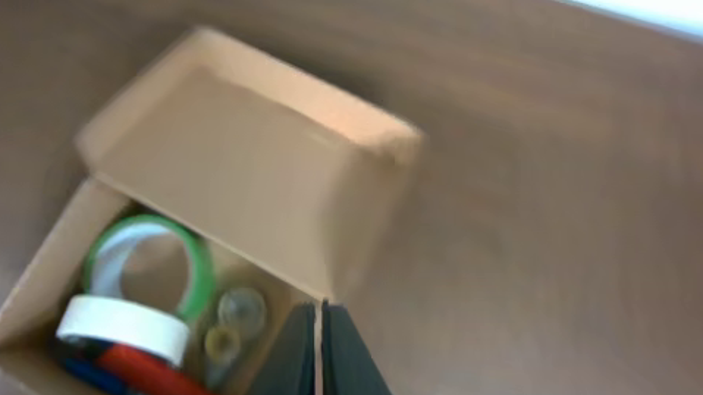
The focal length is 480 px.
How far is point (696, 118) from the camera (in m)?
0.44
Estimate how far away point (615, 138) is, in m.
0.44
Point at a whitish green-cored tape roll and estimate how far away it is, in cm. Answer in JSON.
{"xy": [137, 228], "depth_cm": 38.3}
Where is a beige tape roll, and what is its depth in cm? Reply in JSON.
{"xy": [104, 319], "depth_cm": 31.1}
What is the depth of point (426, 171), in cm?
43.1
